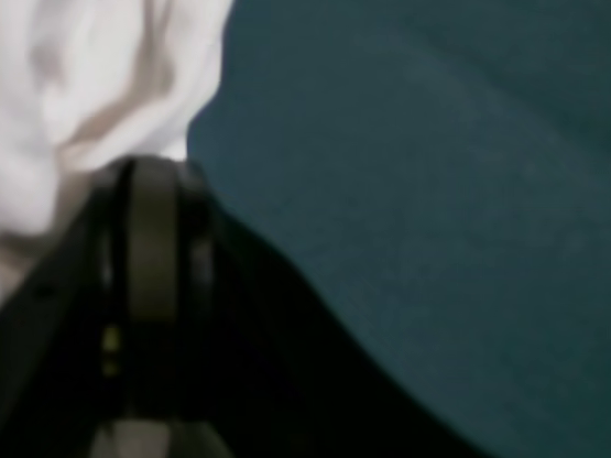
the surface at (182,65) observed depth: 4.4 inches
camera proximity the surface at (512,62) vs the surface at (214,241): the surface at (214,241)
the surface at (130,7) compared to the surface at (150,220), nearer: the surface at (150,220)
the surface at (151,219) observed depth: 3.5 inches
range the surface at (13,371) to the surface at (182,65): 2.7 inches
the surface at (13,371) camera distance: 2.4 inches
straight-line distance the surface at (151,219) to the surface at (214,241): 0.4 inches
